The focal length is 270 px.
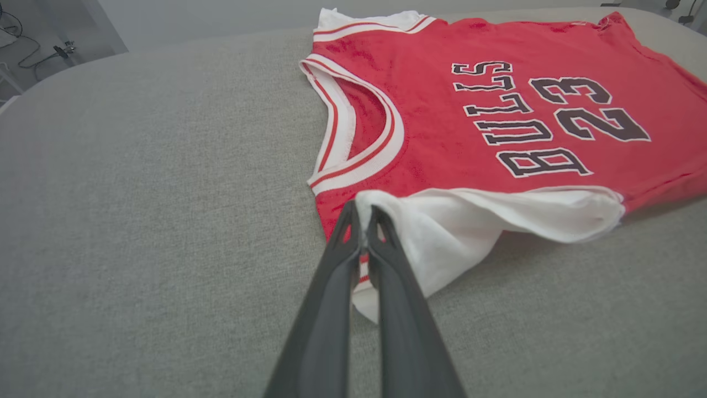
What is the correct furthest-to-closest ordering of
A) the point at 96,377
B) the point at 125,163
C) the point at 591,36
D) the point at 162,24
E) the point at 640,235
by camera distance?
the point at 162,24 > the point at 591,36 > the point at 125,163 > the point at 640,235 > the point at 96,377

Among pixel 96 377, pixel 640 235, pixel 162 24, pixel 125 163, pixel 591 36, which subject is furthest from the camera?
pixel 162 24

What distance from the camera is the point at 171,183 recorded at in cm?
20.2

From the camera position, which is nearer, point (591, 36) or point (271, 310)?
point (271, 310)

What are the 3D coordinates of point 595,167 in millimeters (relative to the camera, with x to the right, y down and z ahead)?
(193, -17, 209)

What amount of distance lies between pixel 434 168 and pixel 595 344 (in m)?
0.145

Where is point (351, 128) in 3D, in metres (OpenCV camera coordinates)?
(-0.002, -0.051, 0.230)

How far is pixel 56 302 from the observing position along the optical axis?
6.09 inches

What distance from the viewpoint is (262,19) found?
56.3 cm

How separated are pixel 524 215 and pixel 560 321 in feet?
0.248

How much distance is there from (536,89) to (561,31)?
0.567 feet

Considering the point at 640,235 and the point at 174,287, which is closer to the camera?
the point at 174,287

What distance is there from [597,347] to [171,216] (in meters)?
0.284

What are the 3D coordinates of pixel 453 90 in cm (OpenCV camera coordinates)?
(9.6, -9.5, 25.9)

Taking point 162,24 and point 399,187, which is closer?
point 399,187

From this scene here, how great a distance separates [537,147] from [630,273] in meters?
0.108

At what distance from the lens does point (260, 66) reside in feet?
0.967

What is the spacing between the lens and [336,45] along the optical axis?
0.303 metres

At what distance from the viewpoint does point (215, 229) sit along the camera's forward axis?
18.1 centimetres

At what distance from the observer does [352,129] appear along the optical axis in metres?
0.229

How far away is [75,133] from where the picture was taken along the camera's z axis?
0.240 meters

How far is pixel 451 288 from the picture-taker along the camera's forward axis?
6.45 inches

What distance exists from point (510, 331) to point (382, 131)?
16.2cm
